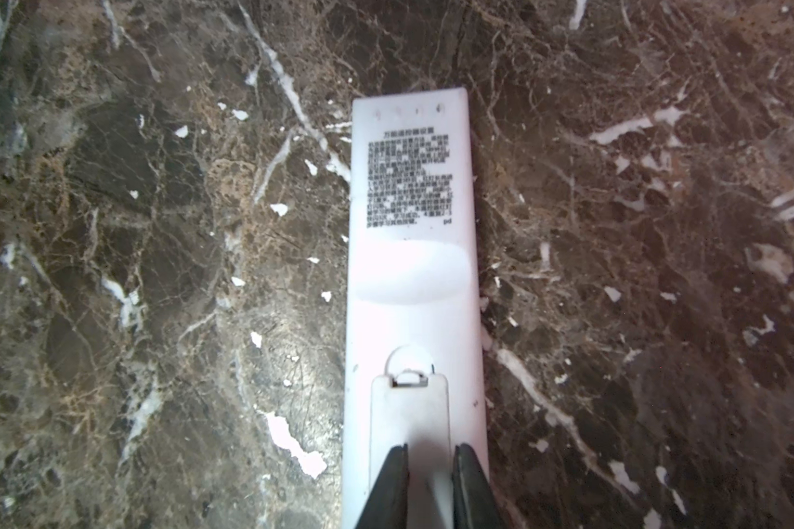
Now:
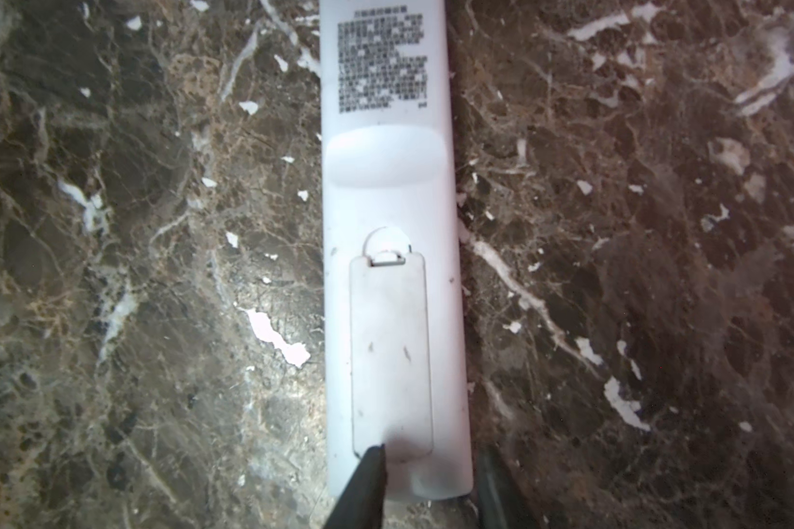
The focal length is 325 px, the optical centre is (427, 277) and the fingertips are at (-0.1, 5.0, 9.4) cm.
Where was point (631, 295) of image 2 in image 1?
[670, 414]
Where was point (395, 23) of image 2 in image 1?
[422, 143]
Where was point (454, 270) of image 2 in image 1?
[478, 392]
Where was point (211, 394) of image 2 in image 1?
[225, 503]
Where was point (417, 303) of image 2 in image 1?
[440, 430]
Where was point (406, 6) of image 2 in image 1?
[433, 127]
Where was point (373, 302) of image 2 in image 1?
[394, 426]
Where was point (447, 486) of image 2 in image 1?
out of view
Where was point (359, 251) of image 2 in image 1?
[381, 370]
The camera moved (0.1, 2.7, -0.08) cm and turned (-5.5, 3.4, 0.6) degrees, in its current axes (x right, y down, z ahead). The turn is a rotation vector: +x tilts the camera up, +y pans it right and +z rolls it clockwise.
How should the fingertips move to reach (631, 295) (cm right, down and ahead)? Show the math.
Match in image 1: (670, 414)
Lens distortion: small, but non-square pixels can throw off triangulation
Depth ~ 12.5 cm
Right of the camera = (x - centre x) * depth / focal length = (631 - 427) * 12.5 / 325 = 7.8 cm
Down from the camera = (y - centre y) * depth / focal length = (295 - 277) * 12.5 / 325 = 0.7 cm
Offset = (right, down, depth) - fingertips = (7.8, 0.7, 12.5) - (-0.1, 5.0, 9.4) = (7.9, -4.3, 3.1) cm
Would the fingertips close on that exact spot? no
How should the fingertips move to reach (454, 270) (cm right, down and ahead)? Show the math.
Match in image 1: (478, 392)
Lens distortion: small, but non-square pixels can throw off triangulation
Depth ~ 11.0 cm
Right of the camera = (x - centre x) * depth / focal length = (454 - 427) * 11.0 / 325 = 0.9 cm
Down from the camera = (y - centre y) * depth / focal length = (270 - 277) * 11.0 / 325 = -0.2 cm
Offset = (right, down, depth) - fingertips = (0.9, -0.2, 11.0) - (-0.1, 5.0, 9.4) = (1.0, -5.2, 1.6) cm
Would the fingertips close on that exact spot? no
